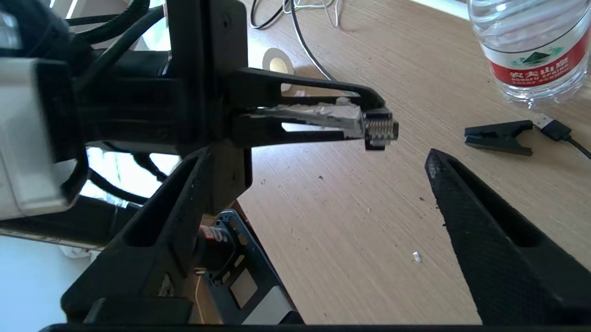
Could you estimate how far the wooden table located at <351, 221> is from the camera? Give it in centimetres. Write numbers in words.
thirty-nine centimetres
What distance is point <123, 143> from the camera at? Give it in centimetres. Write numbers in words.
fifteen centimetres
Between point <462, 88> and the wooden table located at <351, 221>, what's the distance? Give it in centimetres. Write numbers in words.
twenty centimetres
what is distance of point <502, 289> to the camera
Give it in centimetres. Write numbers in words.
eight centimetres
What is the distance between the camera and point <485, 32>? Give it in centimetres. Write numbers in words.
twenty centimetres
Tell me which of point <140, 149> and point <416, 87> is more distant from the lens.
point <416, 87>
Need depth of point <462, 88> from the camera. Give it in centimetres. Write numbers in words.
thirty-three centimetres
